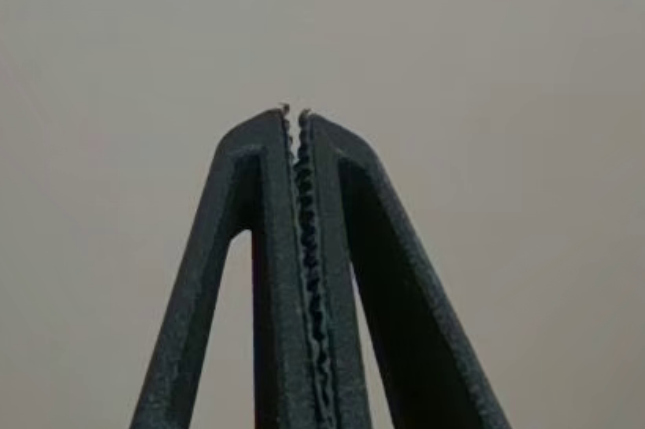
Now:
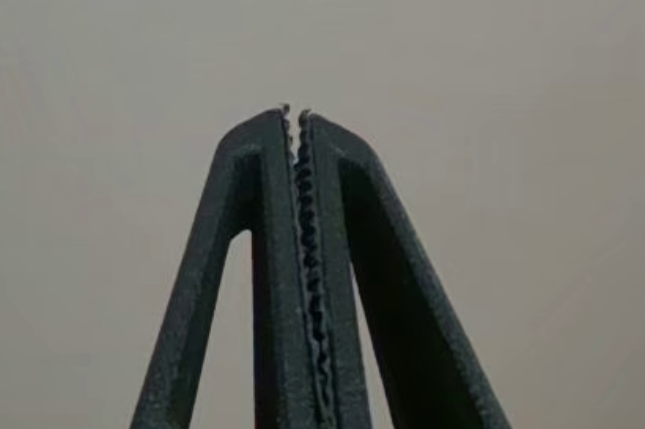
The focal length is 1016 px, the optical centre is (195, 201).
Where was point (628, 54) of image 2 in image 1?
[623, 53]
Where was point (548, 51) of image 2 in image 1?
[543, 50]
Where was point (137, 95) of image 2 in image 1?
[131, 95]
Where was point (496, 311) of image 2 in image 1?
[492, 311]
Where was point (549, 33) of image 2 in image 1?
[544, 33]
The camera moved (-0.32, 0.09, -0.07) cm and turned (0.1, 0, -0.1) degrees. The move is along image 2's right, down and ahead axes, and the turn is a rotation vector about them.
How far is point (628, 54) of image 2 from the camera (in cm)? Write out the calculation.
In image 1: (623, 53)
Lens distortion: small
Corrected for the turn = (623, 53) rotated by (-0.1, 0, 0.1) degrees = (623, 56)
Disparity in x = 623 - 628 = -5 px, too small to triangulate
Estimated depth ≈ 52.1 cm
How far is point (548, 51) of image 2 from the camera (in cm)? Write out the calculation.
In image 1: (543, 50)
Lens distortion: small
Corrected for the turn = (543, 50) rotated by (-0.1, 0, 0.1) degrees = (543, 52)
Disparity in x = 543 - 548 = -5 px, too small to triangulate
Estimated depth ≈ 52.0 cm
